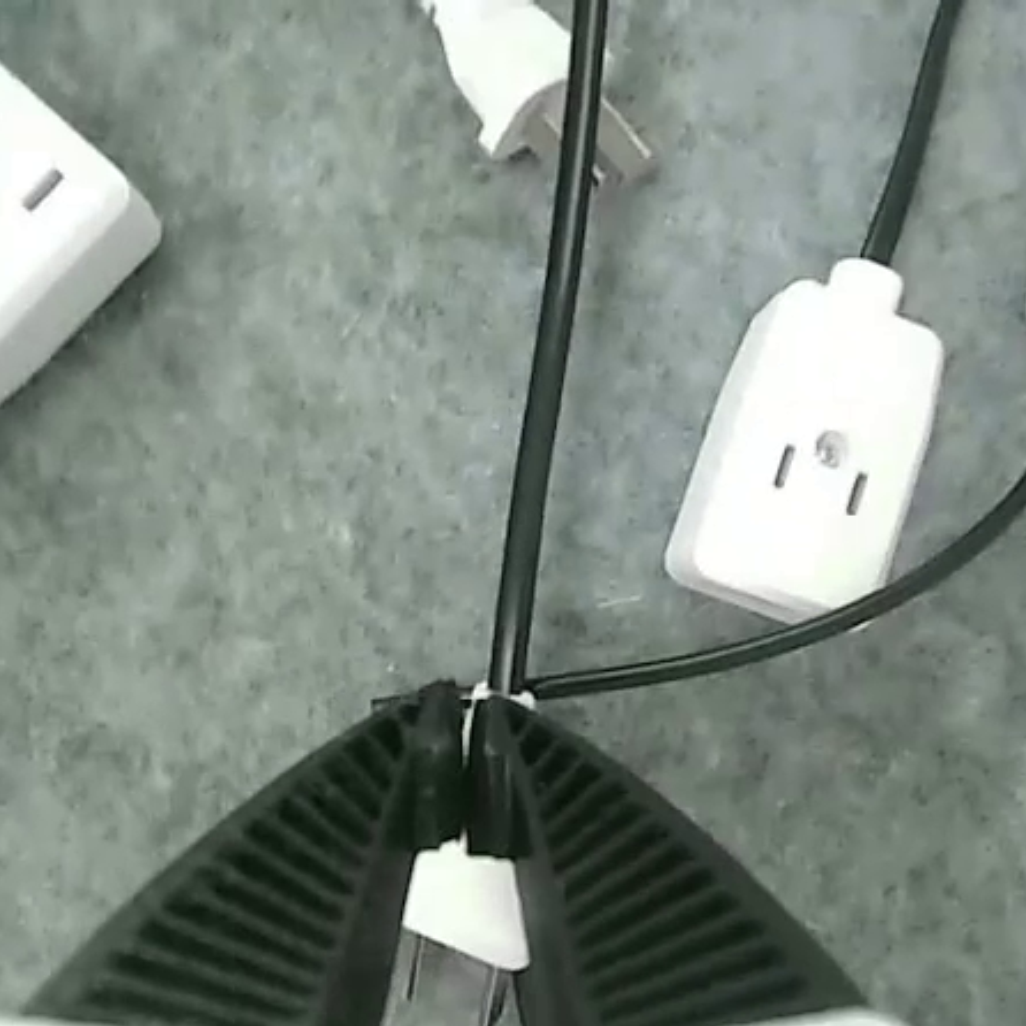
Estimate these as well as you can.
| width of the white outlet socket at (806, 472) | 32 mm. |
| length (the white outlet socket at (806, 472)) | 56 mm. |
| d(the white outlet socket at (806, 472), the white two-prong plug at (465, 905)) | 78 mm. |
